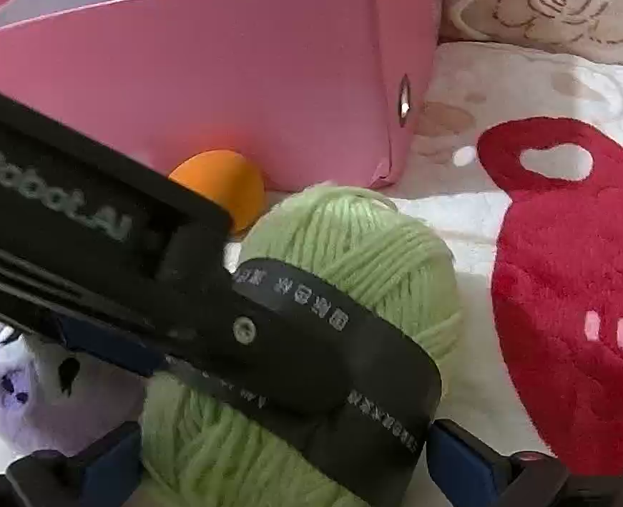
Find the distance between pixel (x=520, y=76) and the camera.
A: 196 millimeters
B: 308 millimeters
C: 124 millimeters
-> B
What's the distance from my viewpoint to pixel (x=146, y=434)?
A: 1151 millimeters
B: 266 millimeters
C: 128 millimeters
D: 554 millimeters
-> C
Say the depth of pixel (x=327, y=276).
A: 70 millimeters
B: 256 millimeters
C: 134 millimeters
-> C
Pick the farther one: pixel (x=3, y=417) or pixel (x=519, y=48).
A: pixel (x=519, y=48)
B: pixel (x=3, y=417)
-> A
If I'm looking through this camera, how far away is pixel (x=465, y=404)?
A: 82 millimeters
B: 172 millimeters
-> B
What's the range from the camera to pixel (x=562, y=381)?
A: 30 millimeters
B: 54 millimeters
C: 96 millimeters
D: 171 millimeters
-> D
